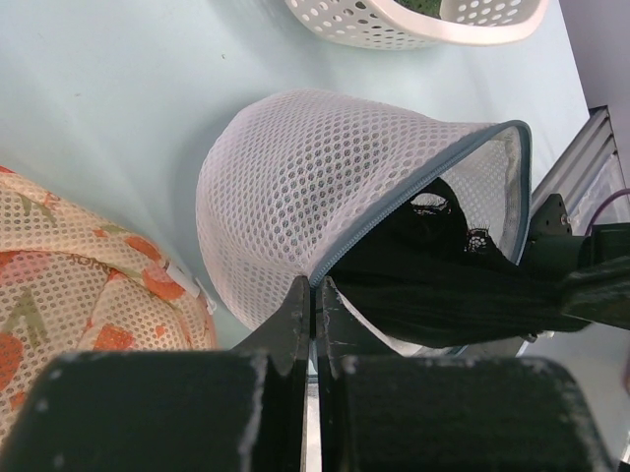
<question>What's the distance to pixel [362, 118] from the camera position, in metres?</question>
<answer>0.170</answer>
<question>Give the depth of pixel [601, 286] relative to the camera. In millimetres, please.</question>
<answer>138</answer>
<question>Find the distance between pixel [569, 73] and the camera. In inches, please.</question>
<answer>20.5</answer>
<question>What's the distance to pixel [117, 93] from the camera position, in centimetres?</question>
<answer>21.3</answer>
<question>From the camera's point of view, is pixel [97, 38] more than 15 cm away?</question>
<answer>yes</answer>
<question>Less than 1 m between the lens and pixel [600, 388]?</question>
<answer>yes</answer>
